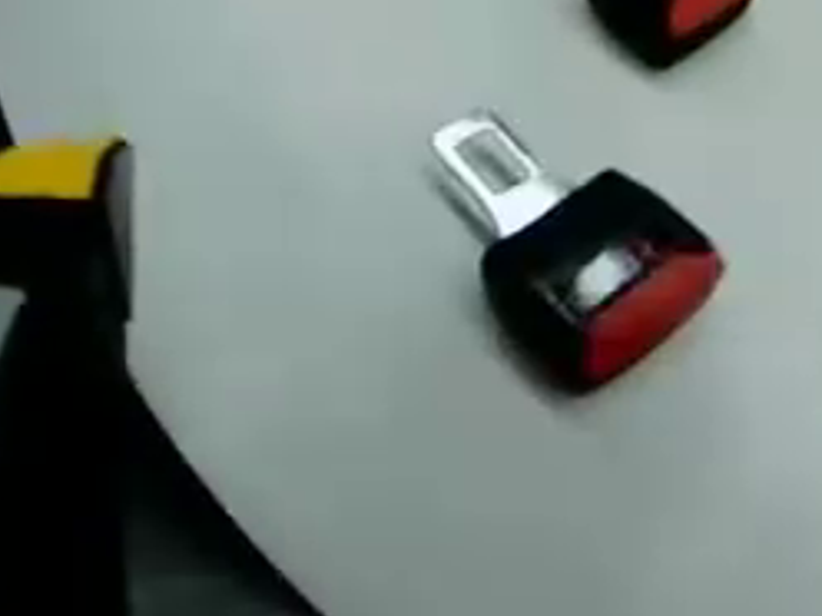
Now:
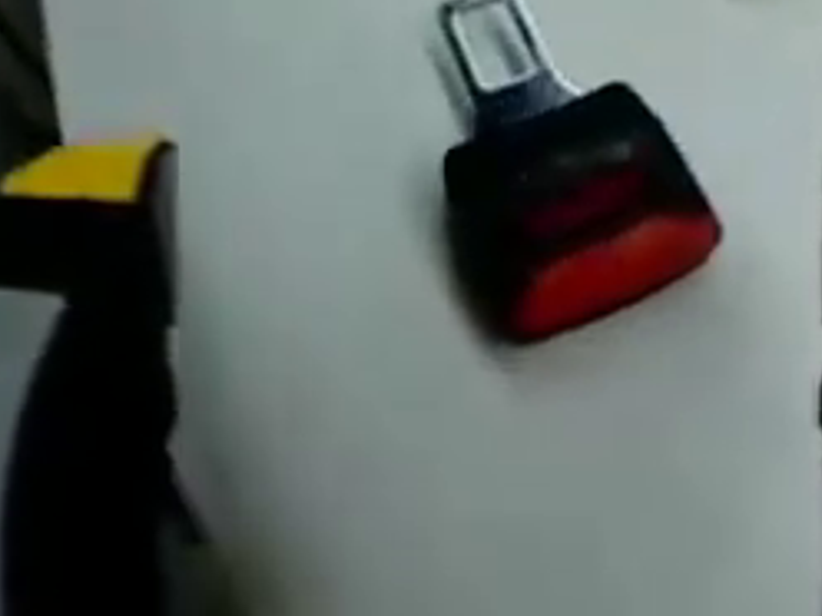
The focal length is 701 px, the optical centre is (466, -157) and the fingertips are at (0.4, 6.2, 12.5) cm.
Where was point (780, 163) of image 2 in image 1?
[745, 218]
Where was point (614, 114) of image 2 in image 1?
[616, 193]
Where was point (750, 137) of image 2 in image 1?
[721, 205]
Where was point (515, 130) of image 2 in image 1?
[539, 218]
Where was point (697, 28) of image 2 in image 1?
[645, 123]
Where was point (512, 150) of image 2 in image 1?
[543, 232]
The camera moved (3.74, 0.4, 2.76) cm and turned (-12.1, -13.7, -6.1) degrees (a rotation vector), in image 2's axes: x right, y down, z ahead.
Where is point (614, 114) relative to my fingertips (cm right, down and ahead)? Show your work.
Same point in image 1: (616, 193)
Lens distortion: noticeable, but triangulation still works here
With the camera's turn undone = (616, 193) rotated by (12.1, 13.7, 6.1) degrees = (752, 64)
Disparity in x = 752 - 614 = 138 px
Pixels from centre = 752 - 466 = 286 px
Depth = (focal length * move right - pixels from centre * move ahead) / disparity = (701 * 3.74 - 286 * 2.76) / 138 = (2621.74 - 789.36) / 138 = 1832.38 / 138 = 13.3 cm
Right of the camera: about 3.0 cm
Down from the camera: about 5.5 cm
Offset = (right, down, depth) - fingertips = (3.0, 5.5, 13.3) - (0.4, 6.2, 12.5) = (2.6, -0.7, 0.8) cm
Between the fingers? maybe
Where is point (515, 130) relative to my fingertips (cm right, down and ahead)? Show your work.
Same point in image 1: (539, 218)
Lens distortion: noticeable, but triangulation still works here
With the camera's turn undone = (539, 218) rotated by (12.1, 13.7, 6.1) degrees = (670, 71)
Disparity in x = 670 - 515 = 155 px
Pixels from centre = 670 - 466 = 204 px
Depth = (focal length * move right - pixels from centre * move ahead) / disparity = (701 * 3.74 - 204 * 2.76) / 155 = (2621.74 - 563.04) / 155 = 2058.7 / 155 = 13.3 cm
Right of the camera: about 1.0 cm
Down from the camera: about 5.8 cm
Offset = (right, down, depth) - fingertips = (1.0, 5.8, 13.3) - (0.4, 6.2, 12.5) = (0.6, -0.4, 0.8) cm
Between the fingers? maybe
